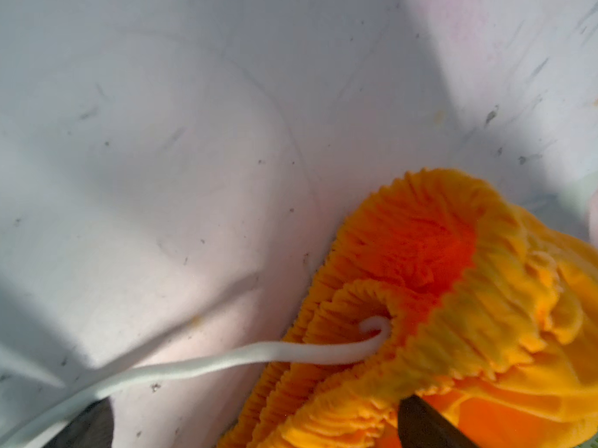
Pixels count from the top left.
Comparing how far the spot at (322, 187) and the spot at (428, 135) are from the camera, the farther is the spot at (428, 135).
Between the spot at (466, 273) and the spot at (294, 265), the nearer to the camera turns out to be the spot at (466, 273).
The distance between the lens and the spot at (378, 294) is 100 mm.
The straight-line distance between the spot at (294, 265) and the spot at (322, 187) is 28 mm.
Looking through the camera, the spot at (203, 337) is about 97 mm away.
